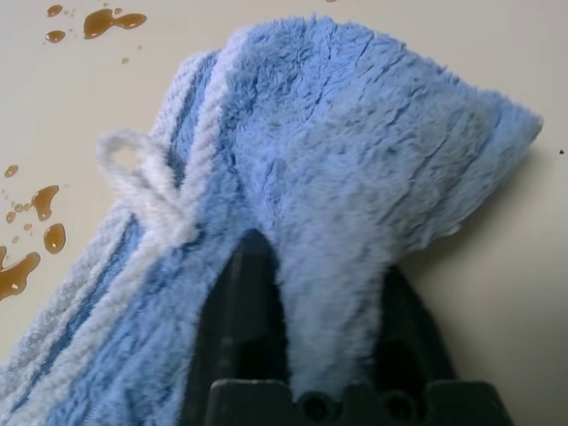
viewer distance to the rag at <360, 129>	11 cm
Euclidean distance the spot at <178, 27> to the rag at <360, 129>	15 cm
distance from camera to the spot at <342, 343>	9 cm
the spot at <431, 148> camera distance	11 cm
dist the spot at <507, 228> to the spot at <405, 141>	4 cm
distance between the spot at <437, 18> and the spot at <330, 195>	11 cm
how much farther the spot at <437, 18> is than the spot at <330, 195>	6 cm
